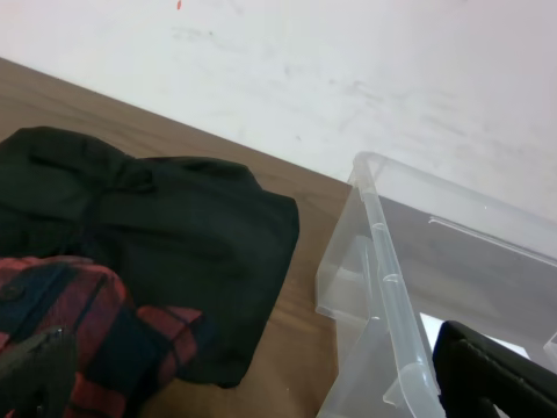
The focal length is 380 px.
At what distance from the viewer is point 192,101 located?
583 mm

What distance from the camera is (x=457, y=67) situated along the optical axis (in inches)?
20.97

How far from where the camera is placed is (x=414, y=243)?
0.41m

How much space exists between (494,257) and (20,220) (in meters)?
0.44

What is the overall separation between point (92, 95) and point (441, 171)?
1.835ft

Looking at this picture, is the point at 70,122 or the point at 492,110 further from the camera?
the point at 492,110

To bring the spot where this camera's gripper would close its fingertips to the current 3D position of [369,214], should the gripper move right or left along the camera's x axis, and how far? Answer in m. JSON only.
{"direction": "right", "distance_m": 0.067}

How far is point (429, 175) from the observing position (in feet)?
1.22

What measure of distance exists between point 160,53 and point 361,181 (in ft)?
1.34

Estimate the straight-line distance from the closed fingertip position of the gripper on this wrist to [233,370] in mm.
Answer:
181

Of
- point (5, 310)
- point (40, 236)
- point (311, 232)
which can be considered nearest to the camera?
point (5, 310)

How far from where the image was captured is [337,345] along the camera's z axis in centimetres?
33.2

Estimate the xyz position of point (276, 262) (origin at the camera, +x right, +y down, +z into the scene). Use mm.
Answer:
(-2, 46, 324)

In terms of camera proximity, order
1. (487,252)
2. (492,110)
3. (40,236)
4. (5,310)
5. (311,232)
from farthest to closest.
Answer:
(492,110) > (311,232) > (487,252) > (40,236) > (5,310)

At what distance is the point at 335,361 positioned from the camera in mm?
317

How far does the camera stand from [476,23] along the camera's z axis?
1.662 ft

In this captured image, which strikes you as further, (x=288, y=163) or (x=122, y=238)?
(x=288, y=163)

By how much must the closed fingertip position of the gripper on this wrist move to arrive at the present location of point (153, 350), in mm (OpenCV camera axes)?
(-56, 40, 96)

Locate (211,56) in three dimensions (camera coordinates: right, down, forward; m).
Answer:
(-0.099, -0.225, 0.548)

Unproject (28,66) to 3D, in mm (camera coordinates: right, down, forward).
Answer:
(-405, -231, 574)

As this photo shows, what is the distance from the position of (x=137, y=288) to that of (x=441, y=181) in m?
0.29

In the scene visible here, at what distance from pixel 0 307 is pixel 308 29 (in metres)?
0.49

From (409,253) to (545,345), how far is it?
194mm

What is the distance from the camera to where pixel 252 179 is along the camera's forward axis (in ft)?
1.47

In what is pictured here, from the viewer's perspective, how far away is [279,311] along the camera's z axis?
1.117 ft

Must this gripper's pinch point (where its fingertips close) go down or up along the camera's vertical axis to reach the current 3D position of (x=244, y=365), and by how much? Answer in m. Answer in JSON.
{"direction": "down", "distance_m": 0.076}

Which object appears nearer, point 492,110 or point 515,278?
point 515,278
